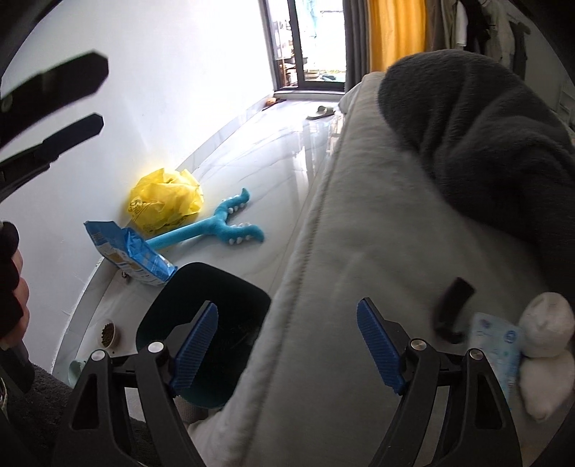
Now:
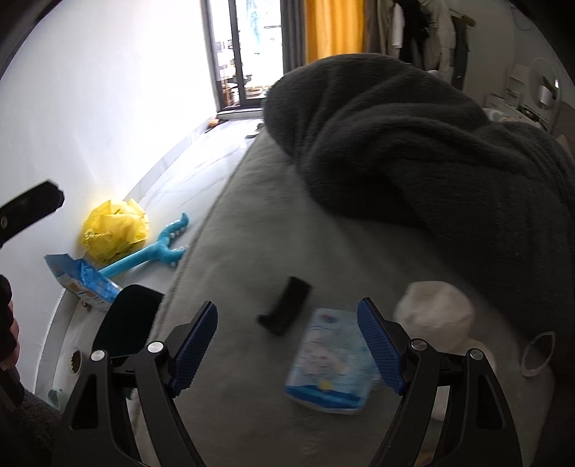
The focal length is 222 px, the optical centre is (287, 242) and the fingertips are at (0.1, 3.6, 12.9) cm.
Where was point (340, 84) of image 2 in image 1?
[475, 82]
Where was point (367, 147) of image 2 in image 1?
[518, 157]
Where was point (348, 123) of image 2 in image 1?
[501, 126]
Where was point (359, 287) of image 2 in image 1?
[495, 293]
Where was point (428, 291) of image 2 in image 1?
[553, 302]
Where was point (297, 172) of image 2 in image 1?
[416, 161]
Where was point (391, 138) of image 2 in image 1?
[538, 154]
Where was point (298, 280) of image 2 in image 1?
[464, 282]
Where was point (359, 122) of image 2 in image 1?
[511, 129]
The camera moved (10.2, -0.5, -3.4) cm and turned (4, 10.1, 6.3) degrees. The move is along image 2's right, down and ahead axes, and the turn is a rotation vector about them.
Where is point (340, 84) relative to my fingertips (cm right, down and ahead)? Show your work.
Same point in image 1: (475, 82)
Lens distortion: too large to triangulate
Depth ≈ 20.1 cm
Right of the camera ≈ 6.1 cm
Down from the camera ≈ -18.2 cm
From the fingertips = (right, down, depth) - fingertips = (6.1, -18.2, 20.1) - (0.1, 3.6, 12.9) = (6.0, -21.8, 7.2) cm
Would the fingertips close on that exact spot? no
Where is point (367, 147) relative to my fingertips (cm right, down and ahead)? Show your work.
Same point in image 1: (518, 157)
Lens distortion: too large to triangulate
Depth ≈ 16.9 cm
Right of the camera ≈ 6.9 cm
Down from the camera ≈ -8.1 cm
From the fingertips = (right, down, depth) - fingertips = (6.9, -8.1, 16.9) - (0.1, 3.6, 12.9) = (6.8, -11.7, 4.0) cm
Would the fingertips close on that exact spot? no
